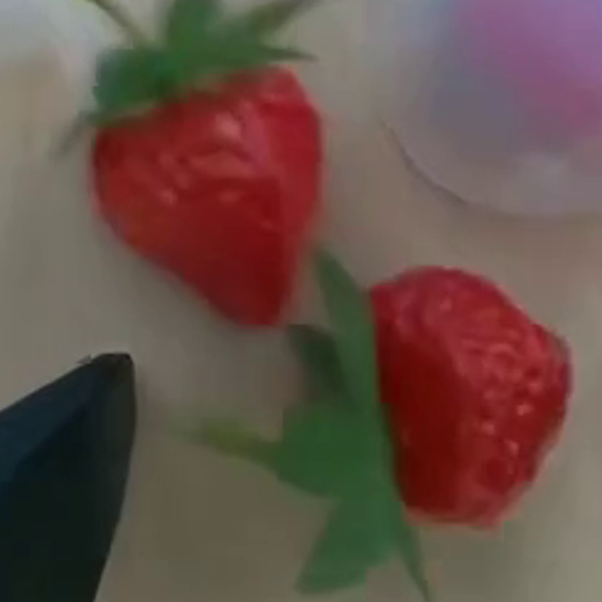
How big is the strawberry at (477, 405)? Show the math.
True size ≈ 3.1 cm
Endpoints: (465, 274), (488, 523)
Apparent size = √((488 - 465)² + (523 - 274)²) = 250 px
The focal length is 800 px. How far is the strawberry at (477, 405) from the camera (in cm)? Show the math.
Distance from the camera = focal length · true size / apparent size = 800 · 3.1 / 250 = 9.9 cm
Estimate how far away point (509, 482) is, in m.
0.097
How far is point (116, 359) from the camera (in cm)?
10.3
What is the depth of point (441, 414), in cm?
9.3
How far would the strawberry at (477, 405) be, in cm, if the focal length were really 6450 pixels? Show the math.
Distance from the camera = focal length · true size / apparent size = 6450 · 3.1 / 250 = 80.0 cm
